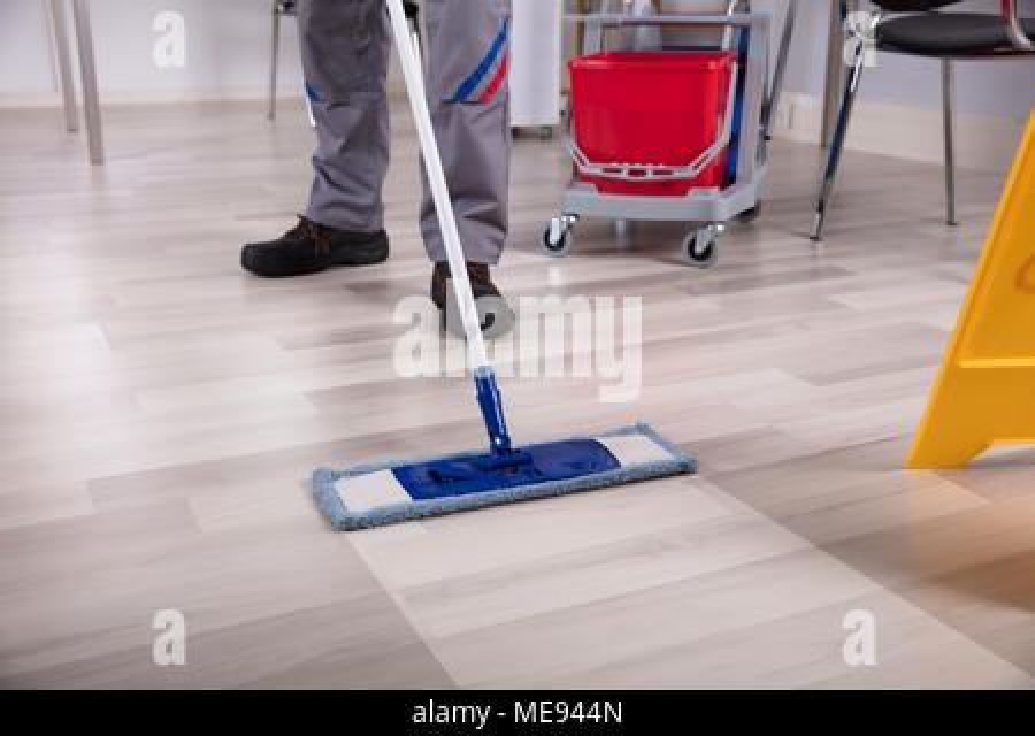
Note to self: check how much farther the red bucket located at (652, 113) is from the camera than the surface at (90, 435).
The depth of the red bucket located at (652, 113) minus the depth of the surface at (90, 435) comes out to 0.76 meters.

Estimate the distance between the camera and the chair leg located at (838, 143).
The range from the camera to the chair leg located at (838, 143) is 3.20 meters.

Depth reading at the black work shoe located at (313, 251)?
The image puts the black work shoe located at (313, 251) at a depth of 2.97 meters.

Is it the blue mop head located at (493, 479) or the shoe sole located at (336, 258) that's closer to the camera?
Depth-wise, of the blue mop head located at (493, 479) and the shoe sole located at (336, 258), the nearer is the blue mop head.

